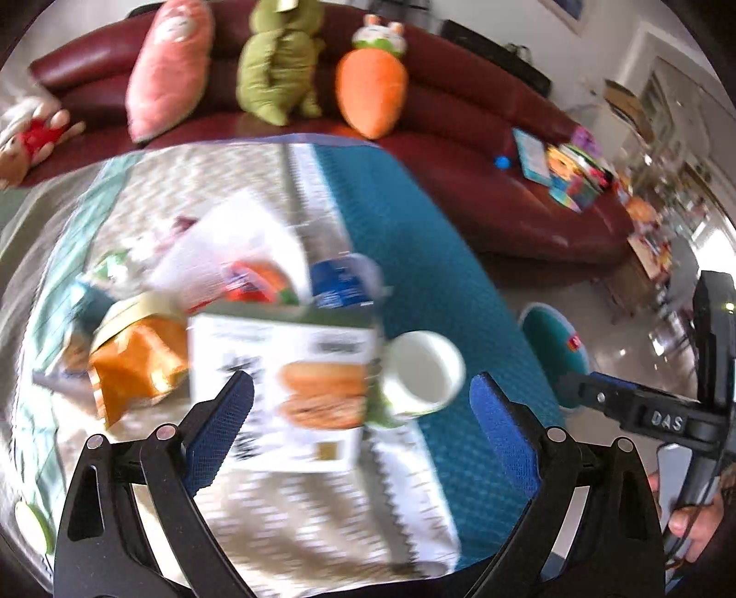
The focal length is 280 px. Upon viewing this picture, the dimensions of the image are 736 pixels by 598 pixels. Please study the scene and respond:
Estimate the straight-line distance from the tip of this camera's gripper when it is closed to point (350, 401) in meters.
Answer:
0.03

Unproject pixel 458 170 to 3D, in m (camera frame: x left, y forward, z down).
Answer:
(-0.305, 0.775, -0.398)

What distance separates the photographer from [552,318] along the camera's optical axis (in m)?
0.50

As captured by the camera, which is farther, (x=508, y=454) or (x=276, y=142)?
(x=276, y=142)

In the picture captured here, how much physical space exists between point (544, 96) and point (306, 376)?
6.380 feet

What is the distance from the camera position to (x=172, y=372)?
15.4cm

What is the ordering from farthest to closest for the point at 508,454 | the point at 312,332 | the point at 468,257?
the point at 468,257 → the point at 312,332 → the point at 508,454

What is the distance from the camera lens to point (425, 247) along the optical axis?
1.235ft

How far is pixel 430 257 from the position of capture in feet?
1.20

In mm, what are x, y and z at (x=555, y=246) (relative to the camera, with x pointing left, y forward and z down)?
(-719, 847, -195)

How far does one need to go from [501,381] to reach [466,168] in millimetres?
774

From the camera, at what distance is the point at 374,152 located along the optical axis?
538 mm

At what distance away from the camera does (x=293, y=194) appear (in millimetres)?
379

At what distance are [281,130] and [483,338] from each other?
2.171 ft

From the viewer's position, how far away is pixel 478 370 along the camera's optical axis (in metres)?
0.28

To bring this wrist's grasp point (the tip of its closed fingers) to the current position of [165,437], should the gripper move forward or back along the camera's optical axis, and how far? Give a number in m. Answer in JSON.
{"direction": "back", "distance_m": 0.069}

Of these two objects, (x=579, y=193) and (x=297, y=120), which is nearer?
(x=297, y=120)

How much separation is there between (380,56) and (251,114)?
457 millimetres

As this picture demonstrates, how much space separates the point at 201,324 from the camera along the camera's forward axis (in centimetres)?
12.7

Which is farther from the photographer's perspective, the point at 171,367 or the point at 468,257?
the point at 468,257

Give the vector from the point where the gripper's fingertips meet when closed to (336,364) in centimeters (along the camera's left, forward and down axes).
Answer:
(1.2, 1.7, 0.0)

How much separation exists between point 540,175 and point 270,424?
1.50 meters

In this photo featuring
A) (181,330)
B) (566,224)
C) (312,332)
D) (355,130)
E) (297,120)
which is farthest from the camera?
(566,224)

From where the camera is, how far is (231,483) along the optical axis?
0.16 metres

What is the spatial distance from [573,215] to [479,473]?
132.0 centimetres

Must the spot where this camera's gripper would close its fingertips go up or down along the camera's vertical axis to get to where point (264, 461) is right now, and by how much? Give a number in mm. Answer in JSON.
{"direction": "down", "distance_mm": 62}

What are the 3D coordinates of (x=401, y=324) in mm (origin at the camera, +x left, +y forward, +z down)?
(-43, 288, 25)
